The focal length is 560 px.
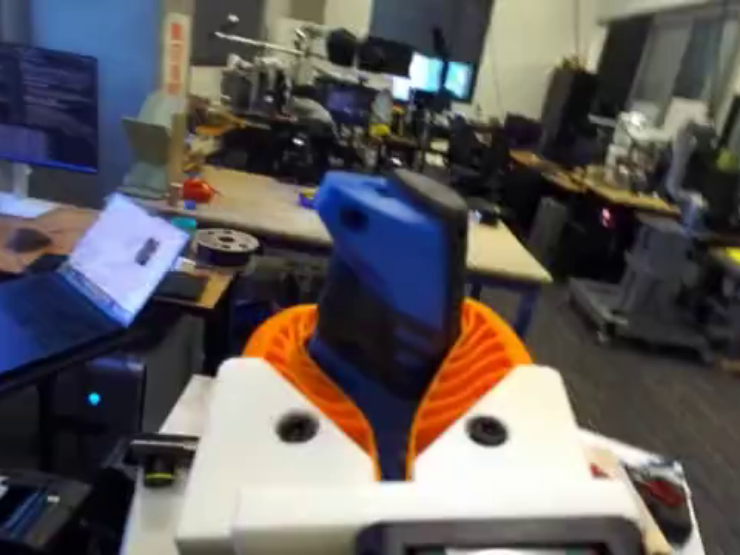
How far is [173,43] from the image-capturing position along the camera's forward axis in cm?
294.1

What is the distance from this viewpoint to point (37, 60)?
1.698m

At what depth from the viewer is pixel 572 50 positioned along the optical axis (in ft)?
21.486

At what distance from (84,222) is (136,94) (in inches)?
48.85

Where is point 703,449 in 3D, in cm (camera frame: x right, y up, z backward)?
(157.7, -81.4, -265.9)

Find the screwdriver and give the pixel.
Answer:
(392,285)

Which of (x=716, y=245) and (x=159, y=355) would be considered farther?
(x=716, y=245)

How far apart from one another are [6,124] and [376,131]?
3.812 m

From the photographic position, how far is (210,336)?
1748mm

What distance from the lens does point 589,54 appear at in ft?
21.529

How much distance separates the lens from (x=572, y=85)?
18.780 feet

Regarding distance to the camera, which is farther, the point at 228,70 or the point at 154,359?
the point at 228,70

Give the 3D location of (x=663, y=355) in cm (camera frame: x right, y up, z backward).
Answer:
(188.9, -50.2, -361.8)

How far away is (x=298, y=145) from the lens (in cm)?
287.4

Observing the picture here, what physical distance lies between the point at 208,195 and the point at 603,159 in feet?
14.263

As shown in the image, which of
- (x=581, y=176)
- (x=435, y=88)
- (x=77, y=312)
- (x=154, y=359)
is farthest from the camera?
(x=435, y=88)

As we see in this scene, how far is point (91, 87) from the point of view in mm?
1717

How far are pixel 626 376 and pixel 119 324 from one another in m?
2.931
